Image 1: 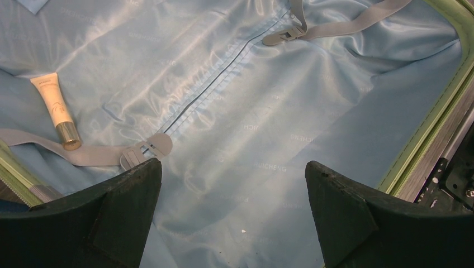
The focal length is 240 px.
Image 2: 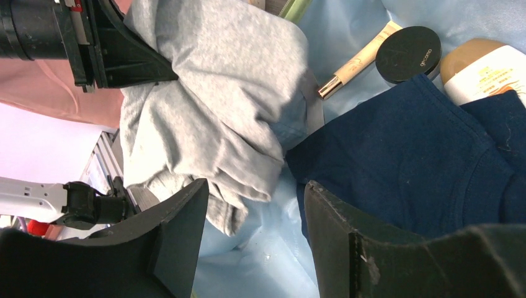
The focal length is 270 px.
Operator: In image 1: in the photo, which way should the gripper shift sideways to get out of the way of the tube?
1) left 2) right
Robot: 2)
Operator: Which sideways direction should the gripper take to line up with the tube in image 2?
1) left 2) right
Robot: 2)
